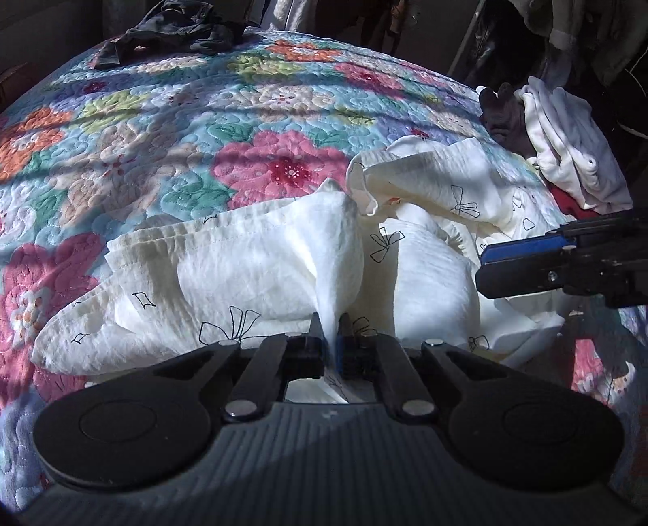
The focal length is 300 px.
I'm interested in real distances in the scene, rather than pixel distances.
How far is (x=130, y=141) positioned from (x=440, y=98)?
2.066 ft

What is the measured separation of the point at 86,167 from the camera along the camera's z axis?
244 millimetres

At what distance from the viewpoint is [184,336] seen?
13.8 cm

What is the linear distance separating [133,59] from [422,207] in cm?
63.5

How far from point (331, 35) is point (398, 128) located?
2.580 ft

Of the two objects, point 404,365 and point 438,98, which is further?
point 438,98

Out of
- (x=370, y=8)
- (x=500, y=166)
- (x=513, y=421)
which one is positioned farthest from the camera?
(x=370, y=8)

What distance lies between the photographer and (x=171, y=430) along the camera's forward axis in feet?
0.153

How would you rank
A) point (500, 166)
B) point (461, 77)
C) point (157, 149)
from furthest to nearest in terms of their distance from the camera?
point (461, 77), point (500, 166), point (157, 149)

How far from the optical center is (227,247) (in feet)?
0.487

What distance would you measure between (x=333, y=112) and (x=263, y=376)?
1.356 feet

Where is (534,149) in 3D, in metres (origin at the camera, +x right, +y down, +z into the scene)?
(0.442, -0.214, 0.509)

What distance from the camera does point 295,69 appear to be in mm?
500

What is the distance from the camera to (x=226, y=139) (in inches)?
12.62

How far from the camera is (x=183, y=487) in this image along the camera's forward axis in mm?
34

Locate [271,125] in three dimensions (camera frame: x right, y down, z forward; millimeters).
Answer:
(-72, -161, 363)

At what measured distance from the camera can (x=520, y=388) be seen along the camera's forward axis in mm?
58

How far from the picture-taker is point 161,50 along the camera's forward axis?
0.461 metres

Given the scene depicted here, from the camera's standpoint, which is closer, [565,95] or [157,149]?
[157,149]

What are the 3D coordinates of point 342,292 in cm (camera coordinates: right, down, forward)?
(0.6, 1.8, 13.0)

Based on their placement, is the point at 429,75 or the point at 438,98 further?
the point at 429,75

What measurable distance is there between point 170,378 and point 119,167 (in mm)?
284

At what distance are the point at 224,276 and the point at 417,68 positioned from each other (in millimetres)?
842
